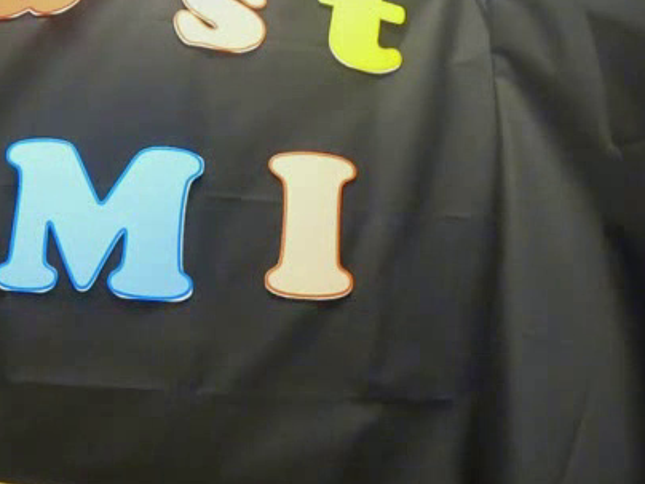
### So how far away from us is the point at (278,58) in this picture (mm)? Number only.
921

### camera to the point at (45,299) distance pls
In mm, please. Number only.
747

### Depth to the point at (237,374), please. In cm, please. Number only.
80.9

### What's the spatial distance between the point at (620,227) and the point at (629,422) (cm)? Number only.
33.2

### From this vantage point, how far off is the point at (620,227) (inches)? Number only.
28.6

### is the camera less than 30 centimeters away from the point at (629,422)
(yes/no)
No

